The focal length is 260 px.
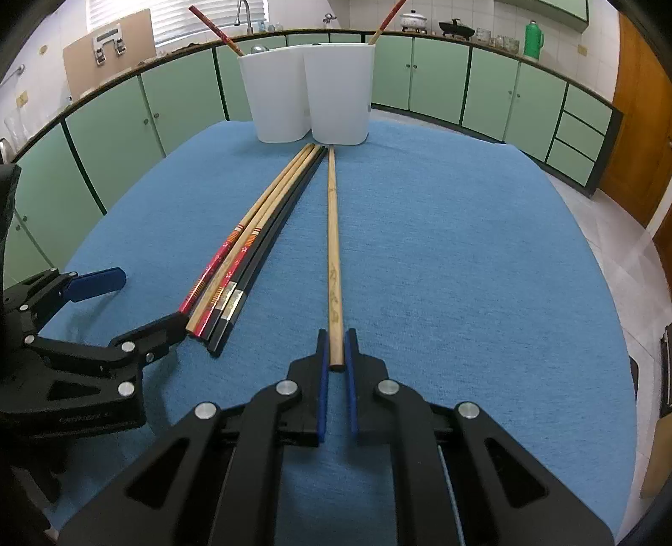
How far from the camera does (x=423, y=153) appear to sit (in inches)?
10.35

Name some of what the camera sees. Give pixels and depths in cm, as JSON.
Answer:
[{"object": "plain chopstick", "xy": [333, 235], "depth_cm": 16.9}, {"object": "cup", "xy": [338, 95], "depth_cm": 22.4}]

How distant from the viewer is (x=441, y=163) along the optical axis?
0.247 meters

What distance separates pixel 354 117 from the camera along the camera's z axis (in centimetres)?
24.7

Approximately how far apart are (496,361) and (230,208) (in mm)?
224

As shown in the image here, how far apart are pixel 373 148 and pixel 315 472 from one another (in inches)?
11.63

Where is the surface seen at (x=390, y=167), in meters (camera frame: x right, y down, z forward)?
(0.053, -0.103, 0.237)

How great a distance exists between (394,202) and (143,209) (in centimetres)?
26.2

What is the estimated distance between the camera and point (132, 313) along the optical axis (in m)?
0.141

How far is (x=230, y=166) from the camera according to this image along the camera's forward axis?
10.27 inches

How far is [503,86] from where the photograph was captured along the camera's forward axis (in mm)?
1164

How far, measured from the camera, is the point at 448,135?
0.308 meters

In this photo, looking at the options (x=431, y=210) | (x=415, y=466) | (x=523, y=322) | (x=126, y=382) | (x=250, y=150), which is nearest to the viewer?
(x=415, y=466)

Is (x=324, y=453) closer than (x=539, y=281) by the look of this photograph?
Yes

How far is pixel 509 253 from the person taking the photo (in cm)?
16.2

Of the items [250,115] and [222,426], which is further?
[250,115]

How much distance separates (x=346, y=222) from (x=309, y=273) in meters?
0.052

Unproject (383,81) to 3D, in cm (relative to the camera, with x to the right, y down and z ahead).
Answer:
(40.9, -165.1, 176.7)
